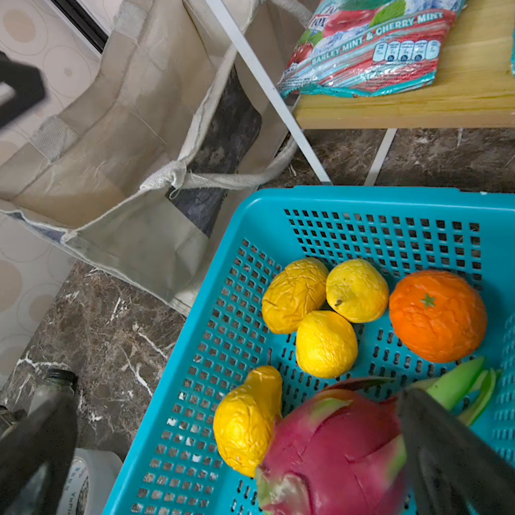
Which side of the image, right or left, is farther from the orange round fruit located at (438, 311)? left
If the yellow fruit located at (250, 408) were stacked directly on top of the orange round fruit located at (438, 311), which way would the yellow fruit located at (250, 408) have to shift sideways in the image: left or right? right
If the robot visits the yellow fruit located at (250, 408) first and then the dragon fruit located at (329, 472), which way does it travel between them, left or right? right
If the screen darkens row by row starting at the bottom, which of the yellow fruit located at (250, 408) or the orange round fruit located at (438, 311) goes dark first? the yellow fruit
